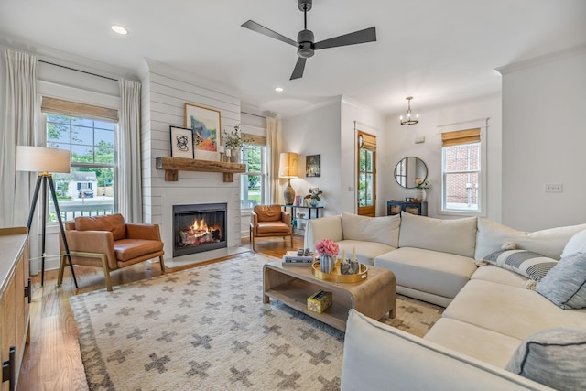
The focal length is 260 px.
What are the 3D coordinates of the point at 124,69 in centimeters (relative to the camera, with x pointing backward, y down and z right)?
(-389, -187, -250)

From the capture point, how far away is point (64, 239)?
2861mm

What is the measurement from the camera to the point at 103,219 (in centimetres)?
330

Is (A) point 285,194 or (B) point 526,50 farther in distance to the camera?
(A) point 285,194

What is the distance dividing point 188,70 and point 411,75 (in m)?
3.44

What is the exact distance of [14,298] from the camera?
1295mm

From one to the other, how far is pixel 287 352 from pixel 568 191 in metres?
3.98

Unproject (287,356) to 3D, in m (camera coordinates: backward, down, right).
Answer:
(-1.71, 1.05, -0.03)

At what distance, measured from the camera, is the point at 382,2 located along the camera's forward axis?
251 cm

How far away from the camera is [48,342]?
1869 millimetres

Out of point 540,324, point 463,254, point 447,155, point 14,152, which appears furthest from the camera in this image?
point 447,155

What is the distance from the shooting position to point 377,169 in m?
6.28

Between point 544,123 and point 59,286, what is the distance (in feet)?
20.3

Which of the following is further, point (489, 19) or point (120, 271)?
point (120, 271)

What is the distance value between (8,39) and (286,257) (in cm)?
411

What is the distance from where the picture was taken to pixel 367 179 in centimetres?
602

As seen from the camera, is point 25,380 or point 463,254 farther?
point 463,254

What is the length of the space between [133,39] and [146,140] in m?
1.30

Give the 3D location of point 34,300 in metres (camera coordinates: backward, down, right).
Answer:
(-2.53, 1.01, -2.49)

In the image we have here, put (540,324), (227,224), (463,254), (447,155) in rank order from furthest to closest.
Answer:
(447,155), (227,224), (463,254), (540,324)

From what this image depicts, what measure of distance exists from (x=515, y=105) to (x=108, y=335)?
17.2 feet

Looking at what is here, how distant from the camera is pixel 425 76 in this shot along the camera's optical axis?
4.16 meters

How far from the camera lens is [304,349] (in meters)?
1.79
